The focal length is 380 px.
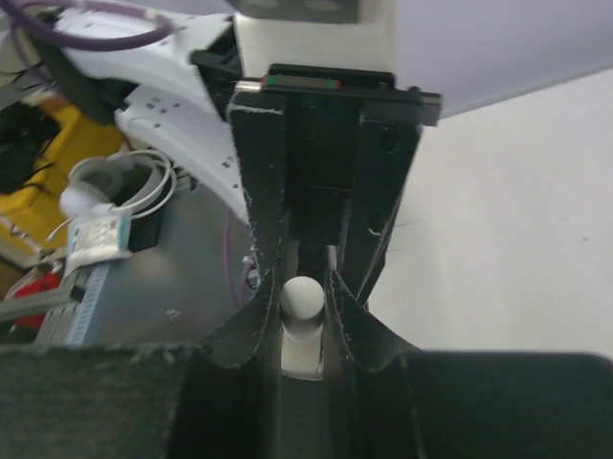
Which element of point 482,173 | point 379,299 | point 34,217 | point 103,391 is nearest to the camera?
point 103,391

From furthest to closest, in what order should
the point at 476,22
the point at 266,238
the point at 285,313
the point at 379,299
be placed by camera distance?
the point at 476,22 > the point at 379,299 > the point at 266,238 > the point at 285,313

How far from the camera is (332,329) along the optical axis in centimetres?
8.9

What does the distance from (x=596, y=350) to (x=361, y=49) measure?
40.9 centimetres

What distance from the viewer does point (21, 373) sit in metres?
0.033

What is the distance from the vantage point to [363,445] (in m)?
0.060

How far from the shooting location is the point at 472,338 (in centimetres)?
42.6

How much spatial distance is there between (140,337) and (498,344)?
523 mm

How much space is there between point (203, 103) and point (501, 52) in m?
0.600

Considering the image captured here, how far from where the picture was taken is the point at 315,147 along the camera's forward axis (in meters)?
0.153

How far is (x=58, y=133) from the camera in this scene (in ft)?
7.811

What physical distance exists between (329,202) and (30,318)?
830 mm

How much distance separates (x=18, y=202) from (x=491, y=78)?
230.7cm

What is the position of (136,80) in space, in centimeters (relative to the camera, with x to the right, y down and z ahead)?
(-15.0, -13.2, 33.3)

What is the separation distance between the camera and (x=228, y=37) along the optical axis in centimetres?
26.4

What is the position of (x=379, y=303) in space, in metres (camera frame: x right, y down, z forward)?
(0.097, 0.098, 0.496)

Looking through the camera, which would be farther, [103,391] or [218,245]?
[218,245]

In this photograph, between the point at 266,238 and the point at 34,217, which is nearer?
the point at 266,238

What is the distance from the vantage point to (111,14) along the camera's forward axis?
31.7 centimetres

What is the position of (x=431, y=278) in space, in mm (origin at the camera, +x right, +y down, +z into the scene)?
(163, 64, 490)

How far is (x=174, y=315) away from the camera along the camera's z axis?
1.992 ft

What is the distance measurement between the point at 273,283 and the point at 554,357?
0.097m

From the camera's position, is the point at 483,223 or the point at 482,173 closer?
the point at 483,223
